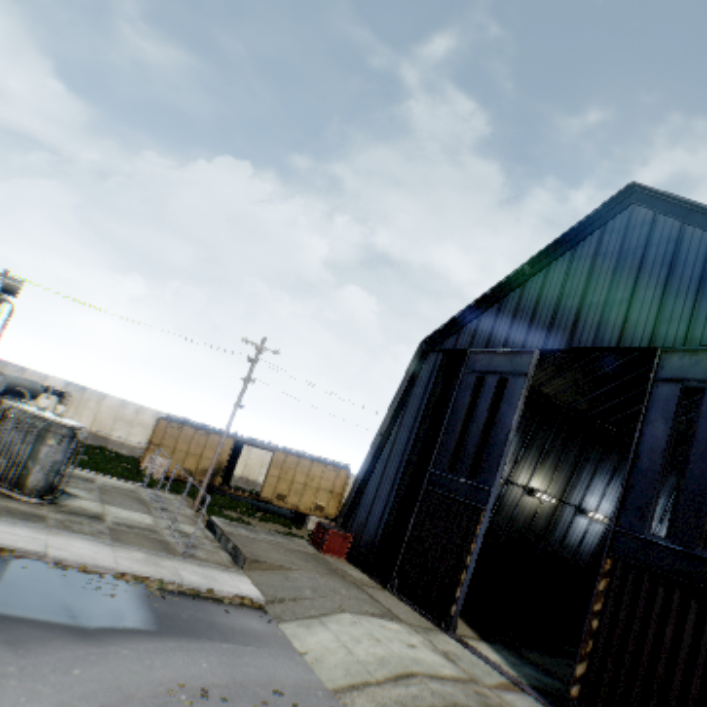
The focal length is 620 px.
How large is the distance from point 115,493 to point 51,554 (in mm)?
12468

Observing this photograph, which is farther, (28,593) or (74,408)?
(74,408)

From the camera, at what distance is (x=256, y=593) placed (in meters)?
20.9

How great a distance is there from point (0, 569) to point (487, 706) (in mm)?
12336

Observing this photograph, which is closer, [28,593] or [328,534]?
[28,593]

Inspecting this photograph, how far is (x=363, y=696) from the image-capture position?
48.5 feet

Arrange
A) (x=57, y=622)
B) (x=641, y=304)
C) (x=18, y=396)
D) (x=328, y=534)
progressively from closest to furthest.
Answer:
(x=57, y=622), (x=641, y=304), (x=18, y=396), (x=328, y=534)

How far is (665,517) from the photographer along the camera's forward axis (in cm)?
3896

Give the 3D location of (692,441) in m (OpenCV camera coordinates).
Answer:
(9.03, 2.33, 15.43)

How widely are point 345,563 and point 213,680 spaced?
1516cm

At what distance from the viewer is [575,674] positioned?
16.1 m

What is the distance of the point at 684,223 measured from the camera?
18611 mm

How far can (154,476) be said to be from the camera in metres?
40.8

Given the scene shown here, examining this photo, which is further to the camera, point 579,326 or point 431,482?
point 431,482

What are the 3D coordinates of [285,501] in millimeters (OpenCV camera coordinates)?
(-3974, 9436, 40904)

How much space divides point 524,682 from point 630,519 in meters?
6.05

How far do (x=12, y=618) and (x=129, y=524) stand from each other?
1116 cm

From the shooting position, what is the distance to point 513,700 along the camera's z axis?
16.1 metres

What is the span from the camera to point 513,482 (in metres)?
34.4

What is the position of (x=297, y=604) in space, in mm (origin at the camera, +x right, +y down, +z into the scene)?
(-1622, 8050, 20541)

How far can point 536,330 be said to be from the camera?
77.2ft

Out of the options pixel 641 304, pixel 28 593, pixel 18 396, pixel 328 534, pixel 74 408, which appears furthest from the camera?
pixel 74 408

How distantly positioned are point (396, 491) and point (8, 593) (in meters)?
15.9
